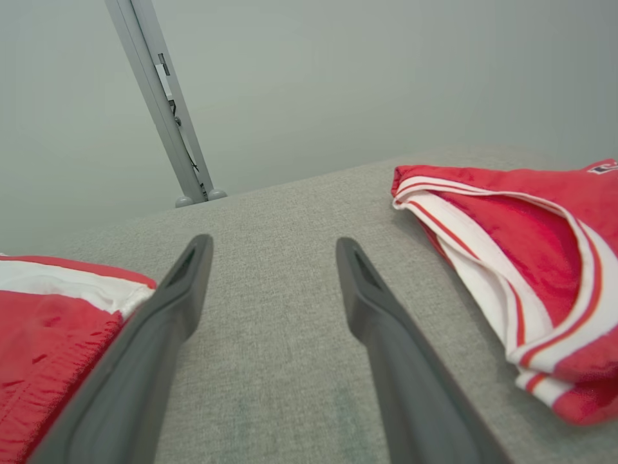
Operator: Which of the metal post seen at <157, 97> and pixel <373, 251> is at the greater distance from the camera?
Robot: Farther: the metal post seen at <157, 97>
